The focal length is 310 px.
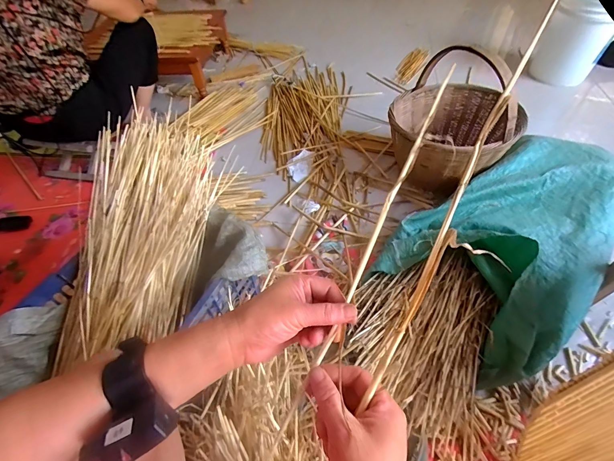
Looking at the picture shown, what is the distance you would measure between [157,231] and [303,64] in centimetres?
168.3

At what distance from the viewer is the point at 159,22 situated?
1681mm

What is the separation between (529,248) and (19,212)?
63.35 inches

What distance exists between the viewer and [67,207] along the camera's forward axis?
1132mm

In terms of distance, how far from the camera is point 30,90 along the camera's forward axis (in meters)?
0.943

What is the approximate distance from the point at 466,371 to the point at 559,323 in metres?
0.231

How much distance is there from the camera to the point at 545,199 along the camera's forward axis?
886 mm

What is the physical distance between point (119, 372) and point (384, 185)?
1.075 meters

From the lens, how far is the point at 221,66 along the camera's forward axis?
1885 millimetres

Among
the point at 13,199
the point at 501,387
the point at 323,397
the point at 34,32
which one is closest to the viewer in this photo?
the point at 323,397

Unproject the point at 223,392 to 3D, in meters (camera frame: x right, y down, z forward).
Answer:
(-0.157, 0.306, 0.585)

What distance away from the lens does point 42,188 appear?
1.215 meters

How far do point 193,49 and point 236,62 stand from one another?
1.629 ft

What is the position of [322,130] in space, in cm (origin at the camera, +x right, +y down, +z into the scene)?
(7.1, -44.8, 139.3)

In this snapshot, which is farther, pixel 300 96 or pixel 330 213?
pixel 300 96

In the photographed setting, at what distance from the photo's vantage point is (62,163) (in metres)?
1.263

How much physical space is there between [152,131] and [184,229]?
22.8cm

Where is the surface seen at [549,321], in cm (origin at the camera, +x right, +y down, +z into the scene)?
(52.4, 19.5, 67.0)

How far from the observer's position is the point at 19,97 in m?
0.961

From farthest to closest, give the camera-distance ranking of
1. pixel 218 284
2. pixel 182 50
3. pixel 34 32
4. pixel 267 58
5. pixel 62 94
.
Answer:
pixel 267 58
pixel 182 50
pixel 62 94
pixel 34 32
pixel 218 284

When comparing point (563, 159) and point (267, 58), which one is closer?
point (563, 159)

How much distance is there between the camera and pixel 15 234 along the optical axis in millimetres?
1062

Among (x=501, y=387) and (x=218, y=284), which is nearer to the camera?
(x=218, y=284)
